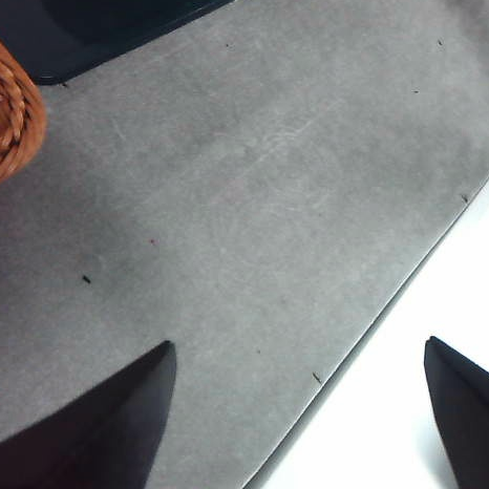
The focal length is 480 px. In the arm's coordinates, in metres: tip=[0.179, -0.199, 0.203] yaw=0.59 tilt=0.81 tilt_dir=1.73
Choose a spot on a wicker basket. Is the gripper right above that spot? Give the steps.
Wicker basket: pixel (3, 117)
Spot straight below the gripper: (176, 389)
Error right in the image: about -0.103 m
Error up in the image: about 0.117 m
Image right, in the arm's axes = (cos(yaw), sin(yaw)) = (cos(0.59), sin(0.59)) = (0.831, 0.556)
Image up, in the arm's axes = (-sin(yaw), cos(yaw)) = (-0.556, 0.831)
Move = error right * image right + error up * image up = -0.103 * (0.831, 0.556) + 0.117 * (-0.556, 0.831) = (-0.151, 0.040) m
New position = tip + move = (0.179, -0.199) + (-0.151, 0.040) = (0.028, -0.159) m
Distance to move = sqrt((-0.151)^2 + 0.040^2) = 0.156 m
Lined up (within 0.02 m)? 0.156 >= 0.02, so no
